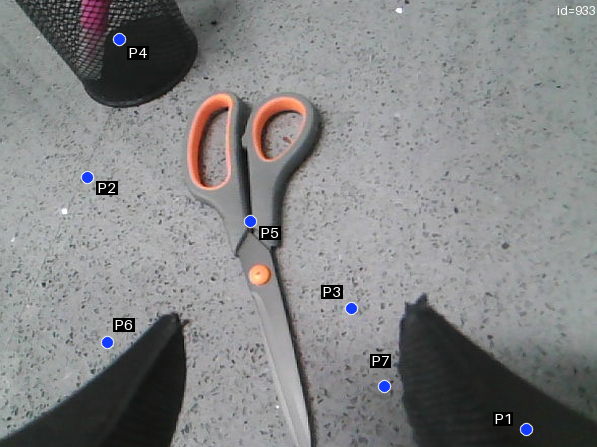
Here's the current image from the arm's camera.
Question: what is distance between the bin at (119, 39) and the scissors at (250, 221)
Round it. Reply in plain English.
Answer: The vector from the bin at (119, 39) to the scissors at (250, 221) has a length of 0.14 meters.

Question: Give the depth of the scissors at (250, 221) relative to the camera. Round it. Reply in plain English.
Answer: Looking through the camera, the scissors at (250, 221) are about 0.25 meters away.

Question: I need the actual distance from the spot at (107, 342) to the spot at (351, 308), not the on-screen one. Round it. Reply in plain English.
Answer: Measured point to point, the spot at (107, 342) and the spot at (351, 308) are 0.12 meters apart.

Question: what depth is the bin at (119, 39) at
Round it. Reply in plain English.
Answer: The distance between the camera and the bin at (119, 39) comes out to 0.29 meters.

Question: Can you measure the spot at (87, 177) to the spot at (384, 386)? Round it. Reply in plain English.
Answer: The segment joining the spot at (87, 177) and the spot at (384, 386) has a length of 0.21 meters.

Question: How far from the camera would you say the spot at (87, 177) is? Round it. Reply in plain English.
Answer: The distance between the lens and the spot at (87, 177) is 0.30 meters.

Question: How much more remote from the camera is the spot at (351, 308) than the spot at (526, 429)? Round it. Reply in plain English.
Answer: The spot at (351, 308) is more remote from the camera than the spot at (526, 429) by 0.16 meters.

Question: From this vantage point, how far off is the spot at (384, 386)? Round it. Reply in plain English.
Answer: The scene depth at the spot at (384, 386) is 0.21 meters.

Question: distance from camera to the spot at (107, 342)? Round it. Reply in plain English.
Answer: From where the picture was taken, the spot at (107, 342) is about 0.25 meters away.

